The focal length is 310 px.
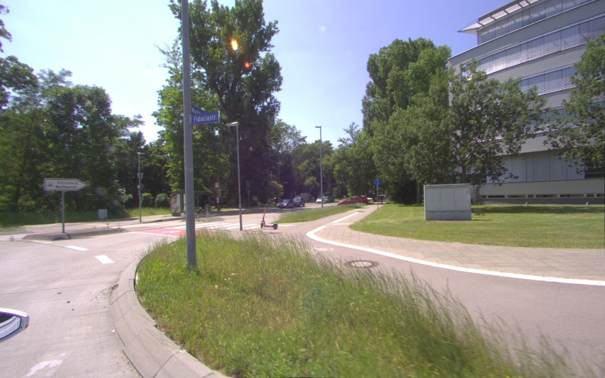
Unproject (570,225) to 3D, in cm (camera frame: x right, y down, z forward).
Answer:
(924, 103, 1070)

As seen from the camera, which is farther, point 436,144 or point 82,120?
point 82,120

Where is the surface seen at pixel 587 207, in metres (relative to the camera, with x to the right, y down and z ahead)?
(20.72, 0.91, 22.48)

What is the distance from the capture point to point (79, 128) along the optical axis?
30265 mm

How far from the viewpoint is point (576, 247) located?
7354mm

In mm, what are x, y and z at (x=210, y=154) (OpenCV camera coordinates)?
(-12605, -5225, 41962)

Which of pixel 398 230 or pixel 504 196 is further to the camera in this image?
pixel 504 196

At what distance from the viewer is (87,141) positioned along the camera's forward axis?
92.5ft

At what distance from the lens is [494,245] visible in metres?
8.12

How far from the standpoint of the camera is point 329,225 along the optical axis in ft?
51.1

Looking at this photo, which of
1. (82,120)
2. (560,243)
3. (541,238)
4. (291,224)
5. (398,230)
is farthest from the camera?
(82,120)

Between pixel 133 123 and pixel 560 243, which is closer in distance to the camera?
pixel 560 243

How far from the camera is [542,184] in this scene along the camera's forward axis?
28.4 metres

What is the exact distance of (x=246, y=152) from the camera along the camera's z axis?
157 feet

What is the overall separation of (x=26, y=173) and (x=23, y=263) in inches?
1210

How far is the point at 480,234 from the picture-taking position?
9818 mm

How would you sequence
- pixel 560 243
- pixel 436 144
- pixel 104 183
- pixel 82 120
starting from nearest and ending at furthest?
pixel 560 243, pixel 436 144, pixel 82 120, pixel 104 183

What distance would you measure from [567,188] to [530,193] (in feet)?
9.13

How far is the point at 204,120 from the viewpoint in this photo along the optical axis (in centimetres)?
604

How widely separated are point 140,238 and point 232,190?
118 feet

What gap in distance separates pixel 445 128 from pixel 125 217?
92.4 feet

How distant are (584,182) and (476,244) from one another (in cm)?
2620

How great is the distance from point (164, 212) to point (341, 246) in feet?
96.3
